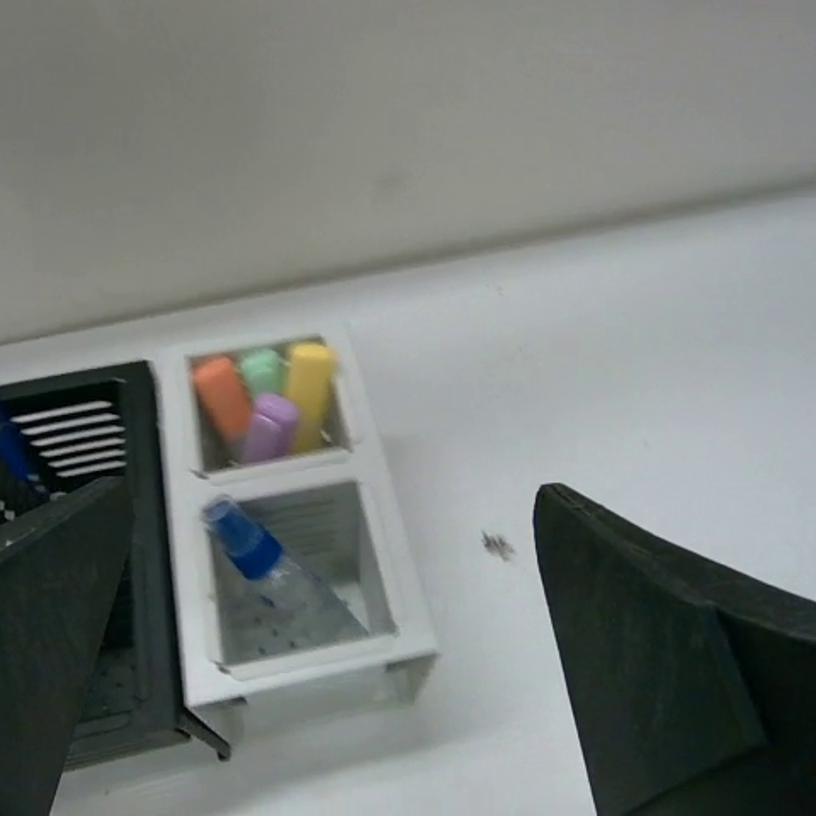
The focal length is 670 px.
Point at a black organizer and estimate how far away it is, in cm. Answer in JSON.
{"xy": [85, 424], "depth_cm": 37.4}
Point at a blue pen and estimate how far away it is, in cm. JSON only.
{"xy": [4, 434], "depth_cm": 34.2}
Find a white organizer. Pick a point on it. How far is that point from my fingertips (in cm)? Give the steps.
Where the fingertips would meet: at (329, 494), depth: about 14.9 cm
White organizer: at (328, 502), depth: about 33.1 cm
Ahead = object depth - fingertip depth = 33.1 - 14.9 = 18.2 cm
Right of the fingertips: about -0.7 cm
Down from the fingertips: about 2.5 cm
Distance = sqrt(ahead^2 + right^2 + down^2) = sqrt(18.2^2 + (-0.7)^2 + 2.5^2) = 18.4 cm
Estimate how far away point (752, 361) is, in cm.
51.8
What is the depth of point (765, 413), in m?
0.492
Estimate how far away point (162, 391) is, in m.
0.347
